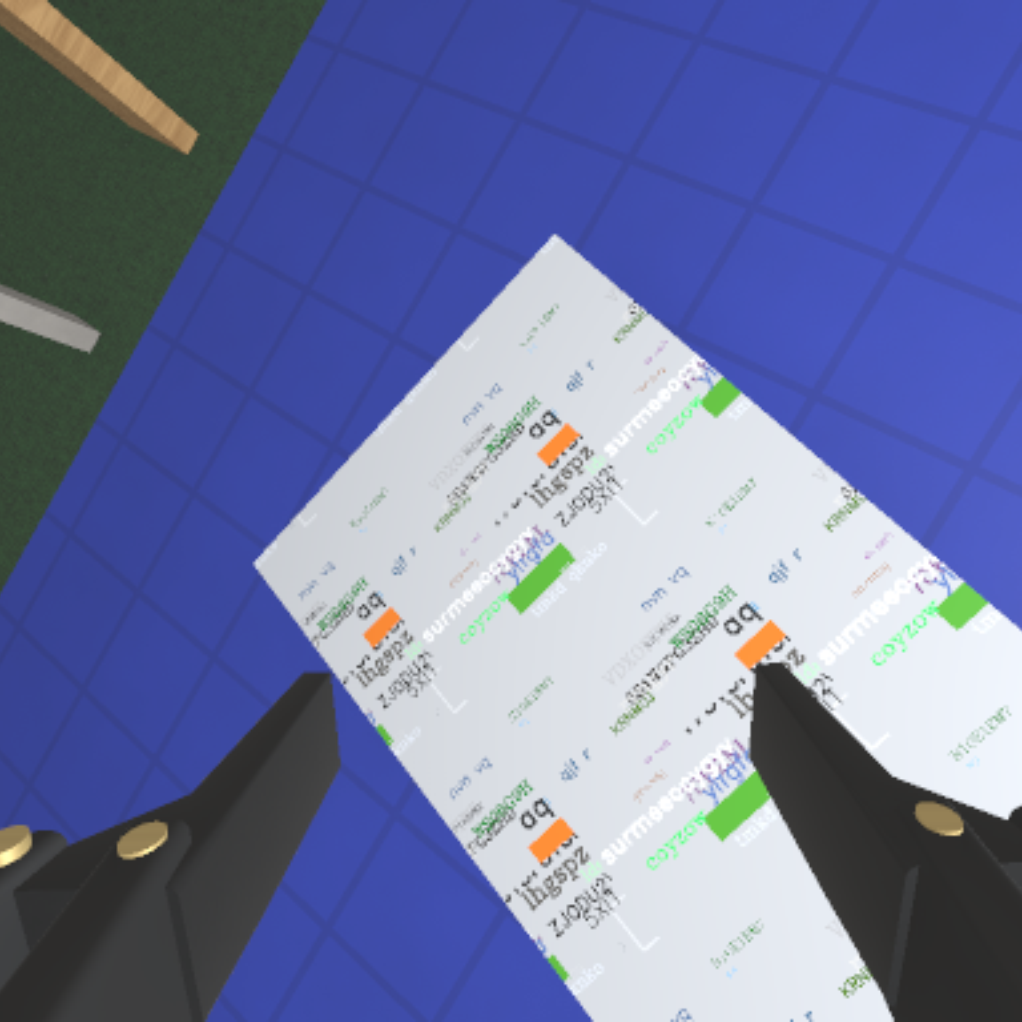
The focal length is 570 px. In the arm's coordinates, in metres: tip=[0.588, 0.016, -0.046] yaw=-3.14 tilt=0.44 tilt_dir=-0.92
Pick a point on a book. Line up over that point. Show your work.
Book: pixel (624, 637)
Spot straight below the gripper: (593, 673)
Gap right in the image ≈ 0.009 m
Gap up in the image ≈ 0.009 m
Image right, in the arm's axes = (cos(yaw), sin(yaw)) = (cos(-3.14), sin(-3.14)) = (-1.000, -0.002)
Image up, in the arm's axes = (-sin(yaw), cos(yaw)) = (0.002, -1.000)
Move = gap right × image right + gap up × image up = 0.009 × (-1.000, -0.002) + 0.009 × (0.002, -1.000) = (-0.009, -0.009) m
New position = tip + move = (0.588, 0.016) + (-0.009, -0.009) = (0.579, 0.007) m
Distance to move = √((-0.009)² + (-0.009)²) = 0.013 m
Lined up before moving (within 0.02 m)? 0.013 < 0.02, so yes
